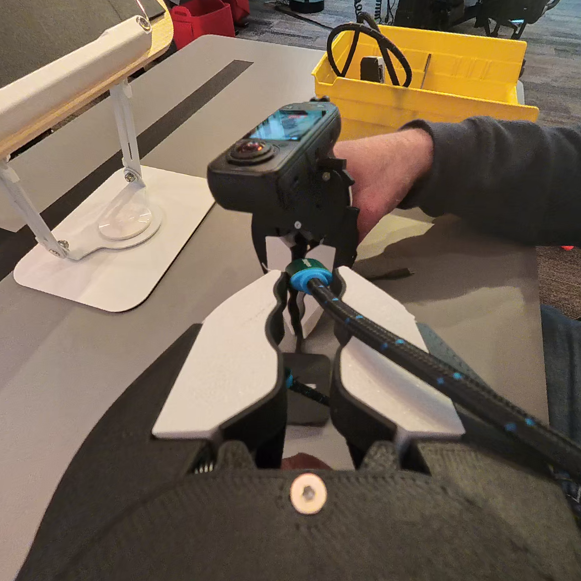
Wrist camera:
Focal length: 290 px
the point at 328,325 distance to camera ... 0.294 m
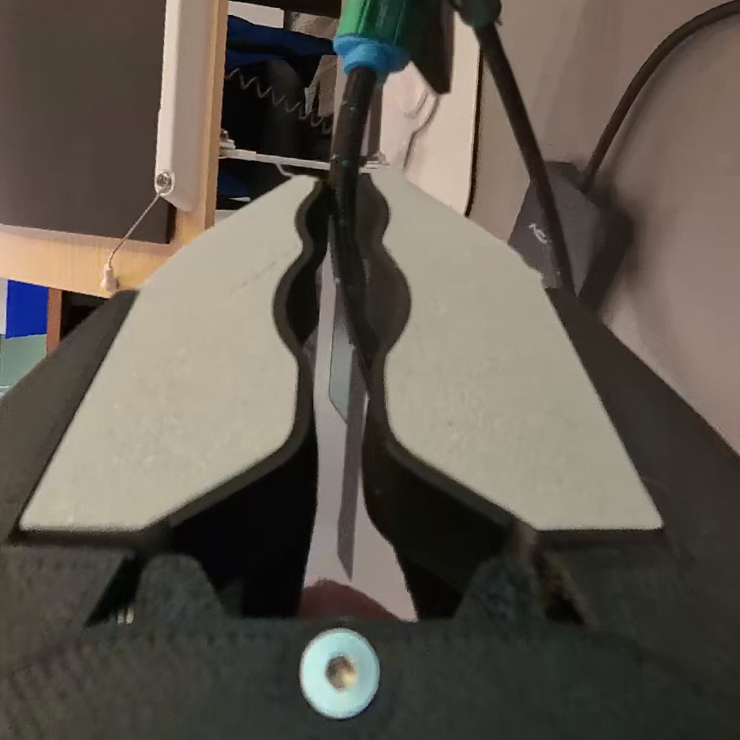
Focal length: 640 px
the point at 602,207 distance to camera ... 0.250 m
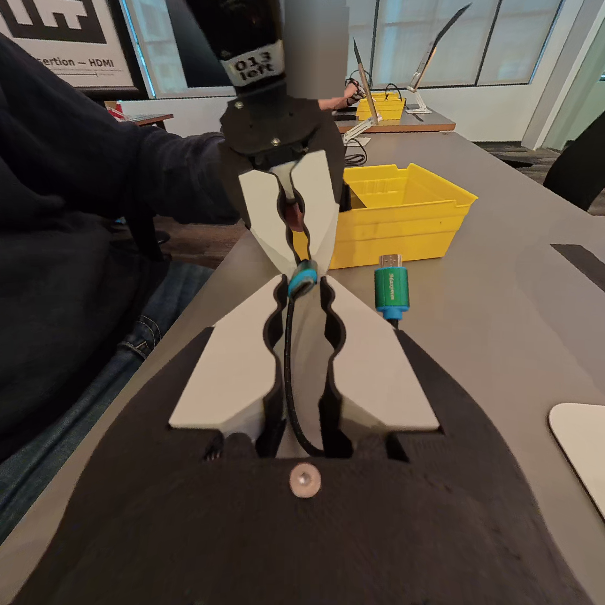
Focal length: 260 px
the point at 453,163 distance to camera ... 0.920 m
